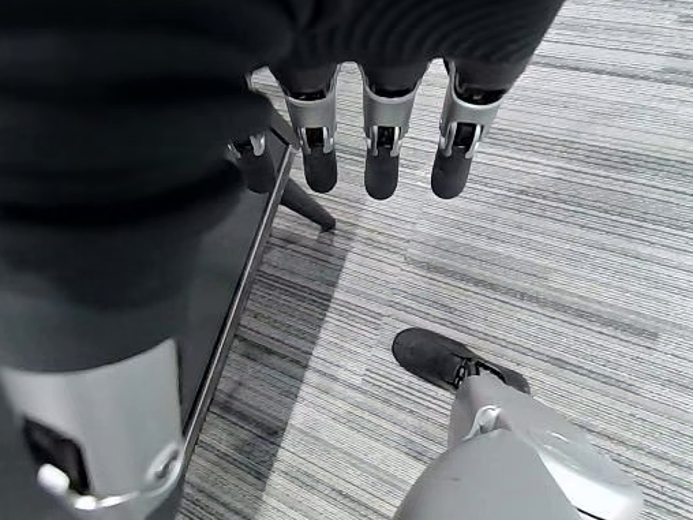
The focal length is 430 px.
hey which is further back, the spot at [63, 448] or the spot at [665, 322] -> spot at [665, 322]
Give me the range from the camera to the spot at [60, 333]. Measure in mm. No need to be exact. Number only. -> 62
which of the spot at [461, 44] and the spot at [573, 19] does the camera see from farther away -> spot at [573, 19]
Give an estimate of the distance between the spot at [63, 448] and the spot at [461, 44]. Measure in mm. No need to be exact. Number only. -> 98
